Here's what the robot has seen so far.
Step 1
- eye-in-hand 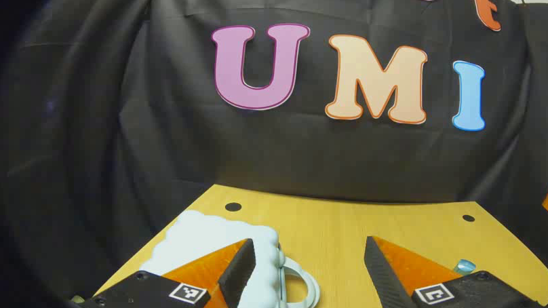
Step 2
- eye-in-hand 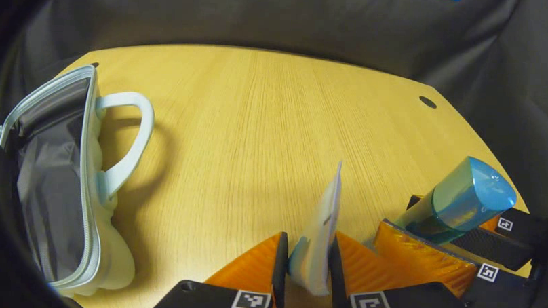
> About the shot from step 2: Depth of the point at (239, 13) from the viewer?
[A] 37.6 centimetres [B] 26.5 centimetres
[A]
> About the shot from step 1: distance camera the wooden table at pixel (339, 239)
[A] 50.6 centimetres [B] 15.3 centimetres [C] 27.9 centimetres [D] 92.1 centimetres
[A]
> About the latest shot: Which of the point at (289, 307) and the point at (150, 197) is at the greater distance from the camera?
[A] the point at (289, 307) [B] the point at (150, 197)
[B]
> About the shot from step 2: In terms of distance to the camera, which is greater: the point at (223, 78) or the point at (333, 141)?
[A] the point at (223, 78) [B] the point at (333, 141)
[A]
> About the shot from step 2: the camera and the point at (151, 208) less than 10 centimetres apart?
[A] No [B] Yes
[A]
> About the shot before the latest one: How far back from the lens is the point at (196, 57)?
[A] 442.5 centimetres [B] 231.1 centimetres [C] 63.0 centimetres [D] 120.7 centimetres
[C]
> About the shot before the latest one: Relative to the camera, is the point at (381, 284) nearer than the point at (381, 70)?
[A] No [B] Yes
[B]
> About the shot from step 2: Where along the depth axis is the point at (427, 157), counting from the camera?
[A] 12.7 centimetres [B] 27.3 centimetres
[B]
